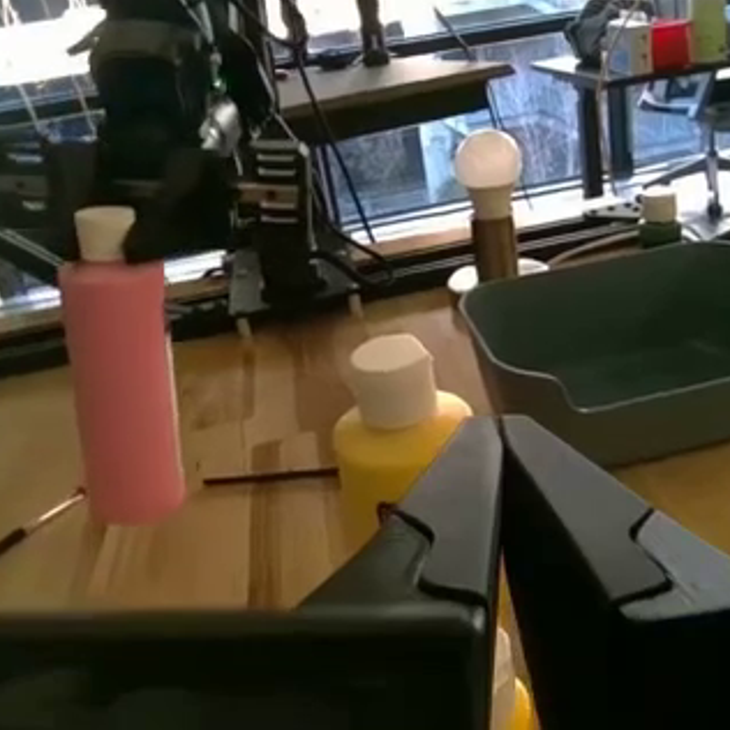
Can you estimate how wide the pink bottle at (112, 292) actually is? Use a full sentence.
The breadth of the pink bottle at (112, 292) is about 1.8 inches.
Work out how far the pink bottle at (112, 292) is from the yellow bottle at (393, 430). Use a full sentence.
The Euclidean distance from the pink bottle at (112, 292) to the yellow bottle at (393, 430) measures 7.3 inches.
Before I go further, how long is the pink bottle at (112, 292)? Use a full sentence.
A ruler laid along the pink bottle at (112, 292) would read about 6.5 inches.
